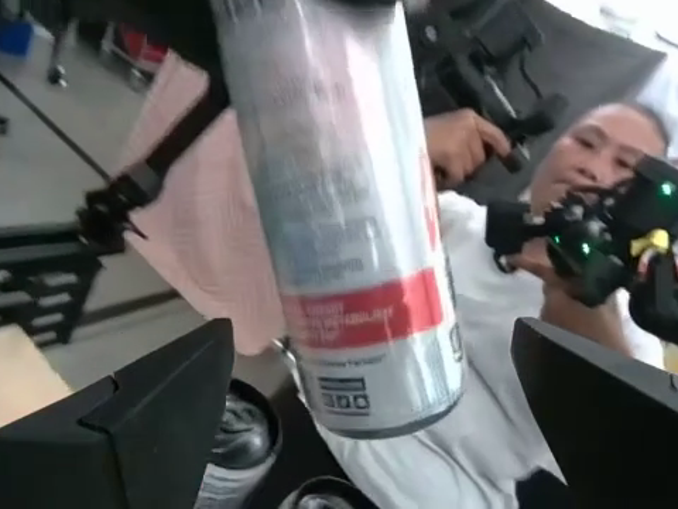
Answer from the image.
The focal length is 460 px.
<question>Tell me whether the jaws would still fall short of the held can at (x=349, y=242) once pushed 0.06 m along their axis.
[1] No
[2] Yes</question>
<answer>[1] No</answer>
